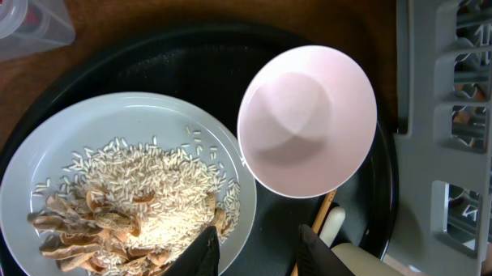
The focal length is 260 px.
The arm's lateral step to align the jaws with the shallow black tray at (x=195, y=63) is 0.052 meters to the left.
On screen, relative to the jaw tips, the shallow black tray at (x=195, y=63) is higher.
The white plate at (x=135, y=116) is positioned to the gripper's left.
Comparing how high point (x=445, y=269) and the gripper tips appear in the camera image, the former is lower.
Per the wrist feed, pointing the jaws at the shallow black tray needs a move up.
